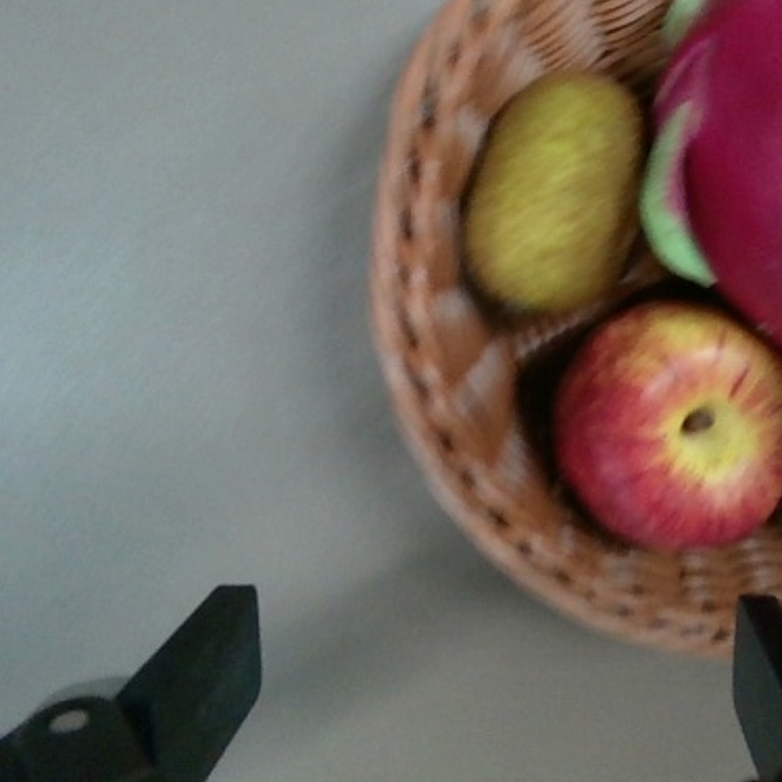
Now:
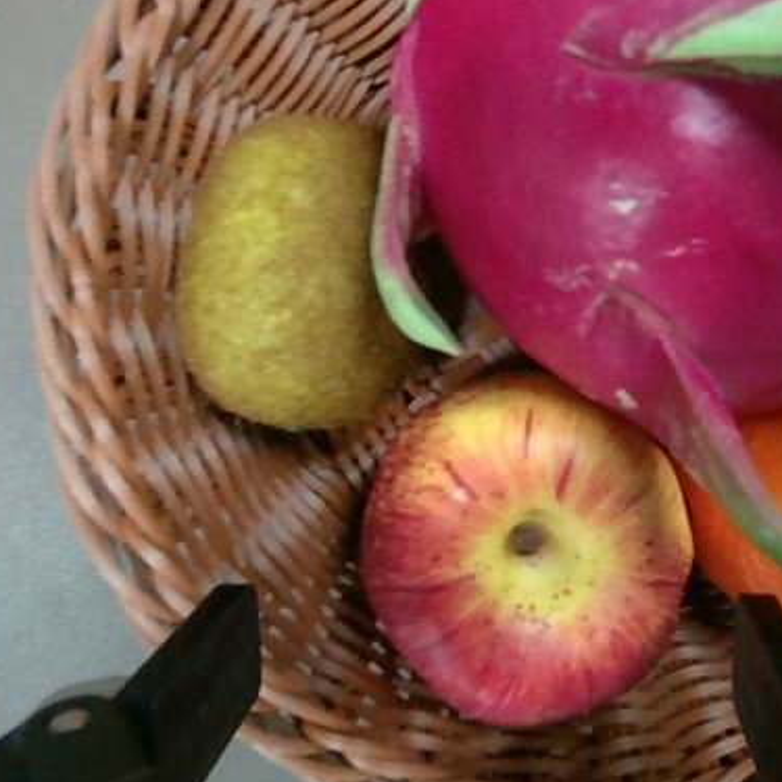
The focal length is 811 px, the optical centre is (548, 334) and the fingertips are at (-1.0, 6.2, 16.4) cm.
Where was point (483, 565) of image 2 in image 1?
[670, 432]
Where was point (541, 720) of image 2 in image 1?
[678, 547]
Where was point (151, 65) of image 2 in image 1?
[505, 17]
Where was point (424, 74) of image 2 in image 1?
[719, 78]
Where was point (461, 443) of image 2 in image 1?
[673, 343]
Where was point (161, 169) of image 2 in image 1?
[482, 94]
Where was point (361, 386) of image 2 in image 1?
[595, 288]
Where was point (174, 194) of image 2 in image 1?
[485, 114]
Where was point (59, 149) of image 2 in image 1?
[431, 66]
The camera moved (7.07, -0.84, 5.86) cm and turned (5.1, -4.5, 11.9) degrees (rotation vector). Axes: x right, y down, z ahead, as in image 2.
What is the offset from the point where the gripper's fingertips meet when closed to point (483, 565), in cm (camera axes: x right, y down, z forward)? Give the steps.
In image 1: (670, 432)
Lens distortion: small
Without the rotation = (670, 432) rotated by (-5.1, 4.5, -11.9) degrees = (764, 473)
Disparity in x = 764 - 483 = 281 px
Pixels from centre = 764 - 548 = 216 px
Depth = (focal length · move right - pixels from centre · move ahead) / disparity = (811 · 7.07 - 216 · 5.86) / 281 = (5733.77 - 1265.76) / 281 = 4468.01 / 281 = 15.9 cm
Right of the camera = (x - centre x) · depth / focal length = (483 - 548) · 15.9 / 811 = -1.3 cm
Down from the camera = (y - centre y) · depth / focal length = (565 - 334) · 15.9 / 811 = 4.5 cm
Offset = (right, down, depth) - fingertips = (-1.3, 4.5, 15.9) - (-1.0, 6.2, 16.4) = (-0.3, -1.7, -0.5) cm
Between the fingers? maybe
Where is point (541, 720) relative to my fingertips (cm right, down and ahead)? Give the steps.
In image 1: (678, 547)
Lens distortion: small
Without the rotation = (678, 547) rotated by (-5.1, 4.5, -11.9) degrees = (799, 590)
Disparity in x = 799 - 541 = 258 px
Pixels from centre = 799 - 548 = 251 px
Depth = (focal length · move right - pixels from centre · move ahead) / disparity = (811 · 7.07 - 251 · 5.86) / 258 = (5733.77 - 1470.86) / 258 = 4262.91 / 258 = 16.5 cm
Right of the camera = (x - centre x) · depth / focal length = (541 - 548) · 16.5 / 811 = -0.1 cm
Down from the camera = (y - centre y) · depth / focal length = (720 - 334) · 16.5 / 811 = 7.9 cm
Offset = (right, down, depth) - fingertips = (-0.1, 7.9, 16.5) - (-1.0, 6.2, 16.4) = (0.9, 1.7, 0.1) cm
Between the fingers? maybe
